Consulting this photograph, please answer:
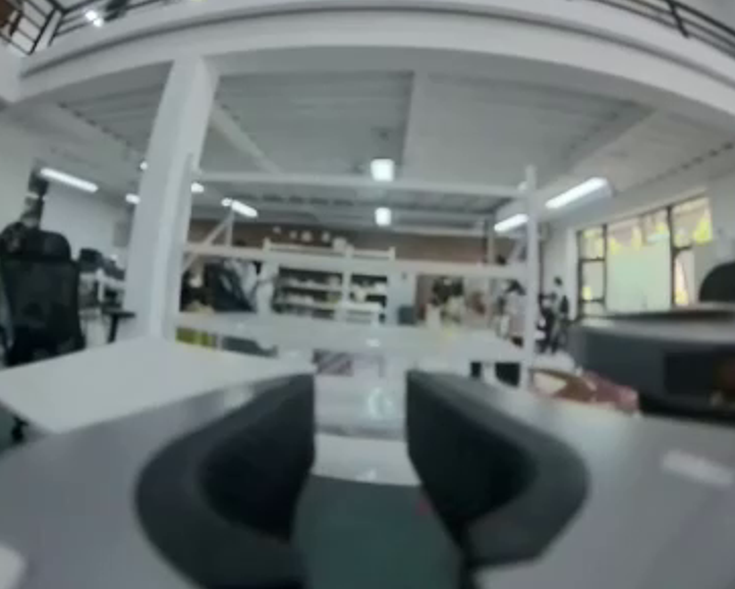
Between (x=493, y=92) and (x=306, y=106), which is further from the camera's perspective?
(x=306, y=106)

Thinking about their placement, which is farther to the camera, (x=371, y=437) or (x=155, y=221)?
(x=371, y=437)

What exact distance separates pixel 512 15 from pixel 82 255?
733.6 cm

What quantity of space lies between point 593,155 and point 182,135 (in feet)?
12.323

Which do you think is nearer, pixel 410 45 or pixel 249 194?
pixel 410 45

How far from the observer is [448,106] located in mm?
2342

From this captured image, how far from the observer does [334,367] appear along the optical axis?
8.866ft

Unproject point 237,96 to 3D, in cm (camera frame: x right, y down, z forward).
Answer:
(-120.2, -175.3, 227.0)

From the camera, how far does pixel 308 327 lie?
1892 mm

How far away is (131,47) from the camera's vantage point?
1411mm

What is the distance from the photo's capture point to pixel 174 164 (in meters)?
1.452

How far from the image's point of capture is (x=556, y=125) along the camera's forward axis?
2.423 metres

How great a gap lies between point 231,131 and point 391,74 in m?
1.822

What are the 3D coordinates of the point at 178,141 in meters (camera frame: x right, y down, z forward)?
(-1.101, -0.835, 1.439)

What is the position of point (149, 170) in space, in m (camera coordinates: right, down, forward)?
(-1.271, -0.666, 1.444)

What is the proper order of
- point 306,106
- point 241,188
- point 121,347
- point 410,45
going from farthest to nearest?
point 306,106
point 241,188
point 410,45
point 121,347

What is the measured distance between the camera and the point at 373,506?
1.398 meters

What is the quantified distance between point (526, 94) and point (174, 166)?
2.672 meters

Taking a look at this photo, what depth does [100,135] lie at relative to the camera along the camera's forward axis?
2826 mm

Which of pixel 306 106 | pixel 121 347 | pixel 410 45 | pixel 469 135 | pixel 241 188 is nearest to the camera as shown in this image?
pixel 121 347

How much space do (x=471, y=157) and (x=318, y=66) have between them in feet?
8.102

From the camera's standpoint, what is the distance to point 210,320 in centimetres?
168.2

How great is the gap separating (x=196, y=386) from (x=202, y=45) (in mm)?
1984
